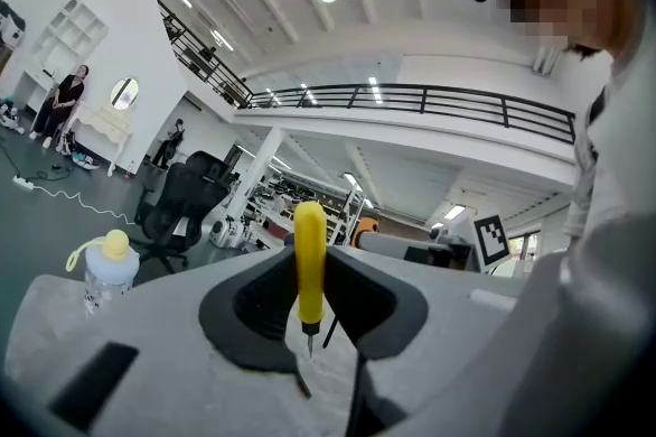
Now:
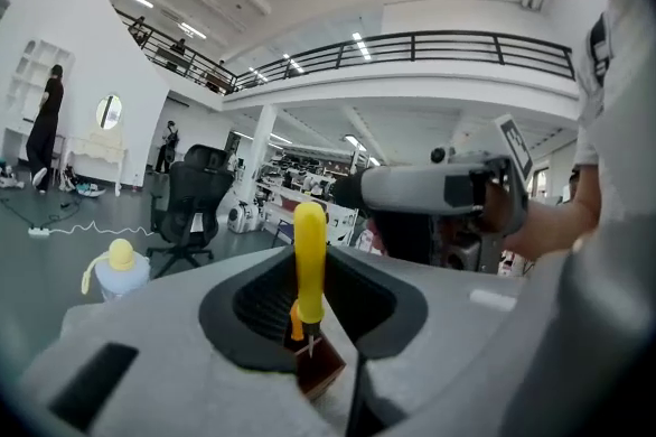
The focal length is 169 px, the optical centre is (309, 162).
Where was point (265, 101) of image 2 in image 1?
[275, 124]
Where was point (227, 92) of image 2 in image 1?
[241, 106]
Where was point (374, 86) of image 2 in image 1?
[381, 131]
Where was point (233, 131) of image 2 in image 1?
[237, 145]
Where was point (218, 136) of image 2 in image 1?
[222, 146]
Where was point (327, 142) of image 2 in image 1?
[325, 176]
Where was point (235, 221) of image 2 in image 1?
[218, 234]
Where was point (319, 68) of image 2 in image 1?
[332, 104]
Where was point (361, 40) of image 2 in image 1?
[376, 85]
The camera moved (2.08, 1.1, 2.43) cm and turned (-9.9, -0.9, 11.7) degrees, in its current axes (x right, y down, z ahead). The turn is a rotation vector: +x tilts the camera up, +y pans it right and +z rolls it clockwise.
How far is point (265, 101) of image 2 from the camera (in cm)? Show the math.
Match in image 1: (275, 124)
Lens distortion: small
Corrected for the turn = (275, 124) rotated by (9.9, 0.9, -11.7) degrees = (266, 100)
Parallax in x = 266 - 265 = 1 px, too small to triangulate
Depth ≈ 352.9 cm
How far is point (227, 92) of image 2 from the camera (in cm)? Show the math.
Match in image 1: (241, 106)
Lens distortion: too large to triangulate
Depth ≈ 504.7 cm
